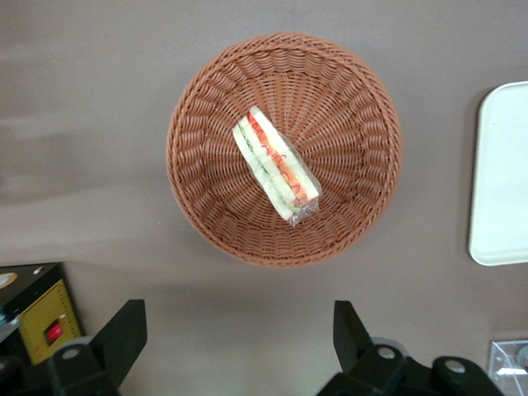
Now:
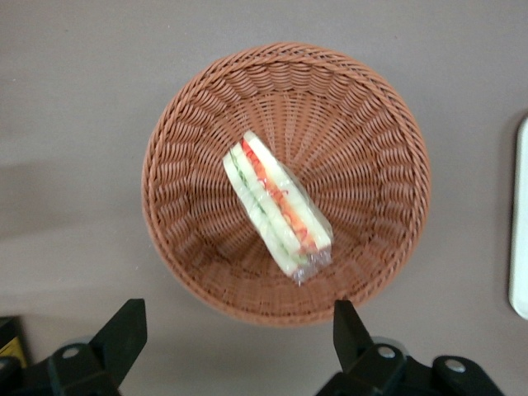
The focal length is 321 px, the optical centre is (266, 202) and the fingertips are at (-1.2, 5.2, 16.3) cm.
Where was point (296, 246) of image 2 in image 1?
[291, 198]
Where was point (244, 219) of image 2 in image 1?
[250, 180]
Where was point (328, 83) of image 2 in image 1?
[320, 66]
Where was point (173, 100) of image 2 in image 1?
[192, 80]
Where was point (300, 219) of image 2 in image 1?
[295, 177]
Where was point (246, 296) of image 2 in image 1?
[251, 243]
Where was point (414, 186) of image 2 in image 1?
[389, 152]
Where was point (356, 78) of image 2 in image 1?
[343, 63]
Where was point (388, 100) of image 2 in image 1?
[369, 81]
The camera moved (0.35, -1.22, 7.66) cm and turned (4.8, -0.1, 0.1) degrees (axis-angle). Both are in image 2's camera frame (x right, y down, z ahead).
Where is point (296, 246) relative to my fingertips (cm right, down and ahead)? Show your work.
Same point in image 1: (291, 198)
Lens distortion: small
Corrected for the turn = (291, 198) rotated by (-4.8, 0.1, -0.1) degrees = (292, 225)
Parallax in y = 225 - 246 = -21 px
Pixels from centre = 225 - 202 = 23 px
Depth = (focal length × move down - pixels from centre × move ahead) / parallax = (321 × (-1.22) - 23 × 7.66) / (-21) = (-391.62 - 176.18) / (-21) = -567.8 / (-21) = 27.0 cm
Right of the camera = (x - centre x) × depth / focal length = (296 - 266) × 27.0 / 321 = 2.5 cm
Down from the camera = (y - centre y) × depth / focal length = (246 - 202) × 27.0 / 321 = 3.7 cm
Offset = (right, down, depth) - fingertips = (2.5, 3.7, 27.0) - (-1.2, 5.2, 16.3) = (3.7, -1.5, 10.7) cm
Between the fingers? no
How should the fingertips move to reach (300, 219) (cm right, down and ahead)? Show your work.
Same point in image 1: (295, 177)
Lens distortion: small
Corrected for the turn = (295, 177) rotated by (-4.8, 0.1, -0.1) degrees = (295, 204)
Parallax in y = 204 - 219 = -15 px
Pixels from centre = 204 - 202 = 2 px
Depth = (focal length × move down - pixels from centre × move ahead) / parallax = (321 × (-1.22) - 2 × 7.66) / (-15) = (-391.62 - 15.32) / (-15) = -406.94 / (-15) = 27.1 cm
Right of the camera = (x - centre x) × depth / focal length = (300 - 266) × 27.1 / 321 = 2.9 cm
Down from the camera = (y - centre y) × depth / focal length = (219 - 202) × 27.1 / 321 = 1.4 cm
Offset = (right, down, depth) - fingertips = (2.9, 1.4, 27.1) - (-1.2, 5.2, 16.3) = (4.1, -3.8, 10.8) cm
Between the fingers? no
